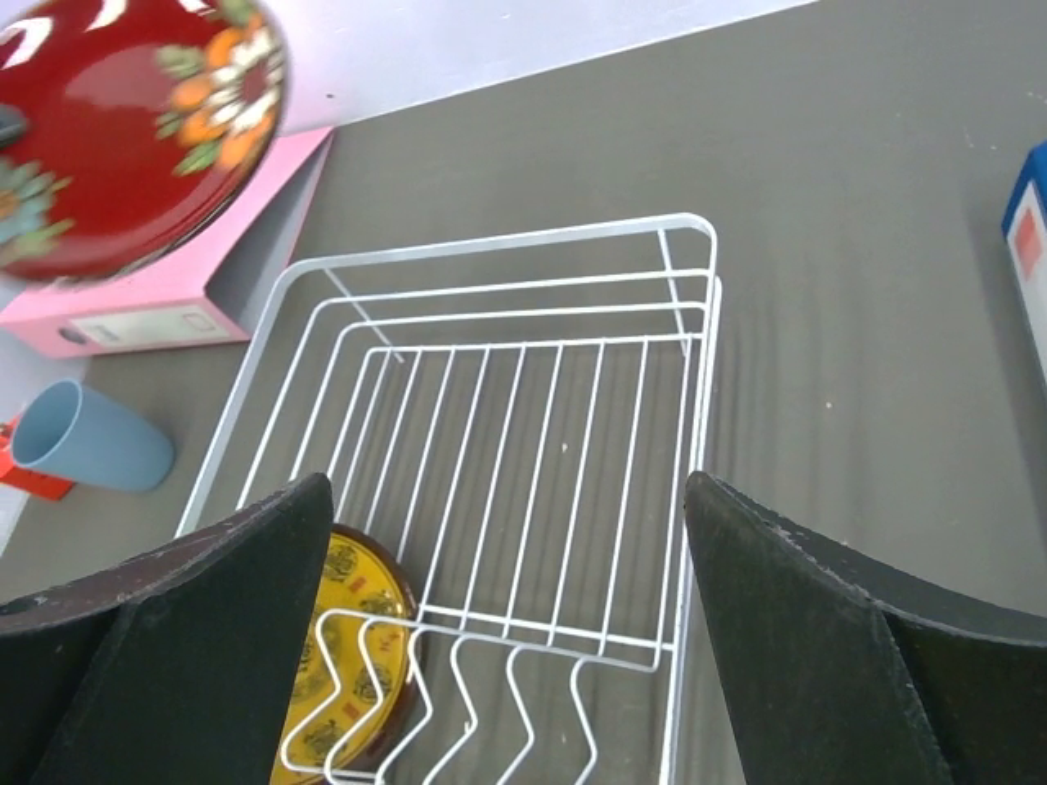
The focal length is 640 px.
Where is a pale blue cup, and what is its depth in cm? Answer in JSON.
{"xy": [74, 434], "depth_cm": 50.1}
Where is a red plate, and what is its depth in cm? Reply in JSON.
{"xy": [151, 98], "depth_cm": 27.7}
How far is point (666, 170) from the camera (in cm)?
51.6
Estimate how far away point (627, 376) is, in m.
0.448
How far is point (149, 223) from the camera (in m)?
0.253
